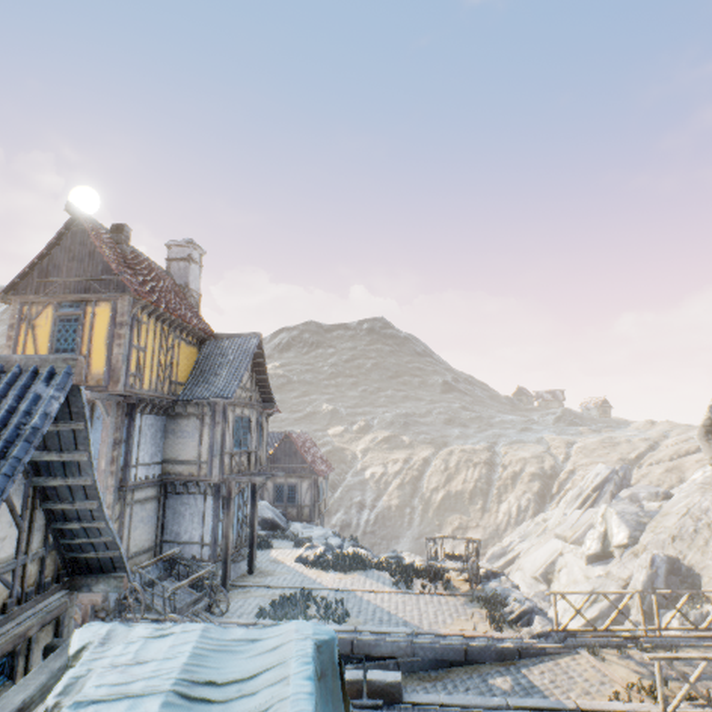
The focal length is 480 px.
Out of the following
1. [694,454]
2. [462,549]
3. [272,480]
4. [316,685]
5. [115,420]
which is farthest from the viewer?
[694,454]

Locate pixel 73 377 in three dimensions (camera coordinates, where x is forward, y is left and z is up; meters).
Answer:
(5.33, 3.19, -0.24)

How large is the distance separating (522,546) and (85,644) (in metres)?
49.7

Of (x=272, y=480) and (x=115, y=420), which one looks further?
(x=272, y=480)

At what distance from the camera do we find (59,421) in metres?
5.74

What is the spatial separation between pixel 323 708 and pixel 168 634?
7.09 ft

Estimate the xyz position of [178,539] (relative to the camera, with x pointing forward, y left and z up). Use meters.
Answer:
(18.49, 6.81, -6.98)

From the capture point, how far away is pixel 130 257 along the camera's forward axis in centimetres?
1769

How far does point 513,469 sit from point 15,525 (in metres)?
65.8

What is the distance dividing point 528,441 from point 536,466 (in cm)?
1596

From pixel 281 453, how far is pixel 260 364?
14.0 metres

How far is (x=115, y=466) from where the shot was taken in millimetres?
15755

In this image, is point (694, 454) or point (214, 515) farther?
point (694, 454)

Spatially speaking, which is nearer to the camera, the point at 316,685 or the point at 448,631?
the point at 316,685

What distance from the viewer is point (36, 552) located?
6235mm

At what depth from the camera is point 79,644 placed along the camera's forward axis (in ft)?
19.0

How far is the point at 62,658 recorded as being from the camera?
5.56 m

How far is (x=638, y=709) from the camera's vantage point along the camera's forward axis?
34.5 feet

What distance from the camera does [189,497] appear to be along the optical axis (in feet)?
61.4

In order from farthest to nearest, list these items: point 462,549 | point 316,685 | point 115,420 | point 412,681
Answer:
point 462,549
point 115,420
point 412,681
point 316,685

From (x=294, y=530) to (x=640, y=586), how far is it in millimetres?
22157

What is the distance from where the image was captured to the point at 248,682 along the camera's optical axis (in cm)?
530

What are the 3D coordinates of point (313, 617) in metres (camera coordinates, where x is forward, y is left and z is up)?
(15.39, 1.39, -8.16)
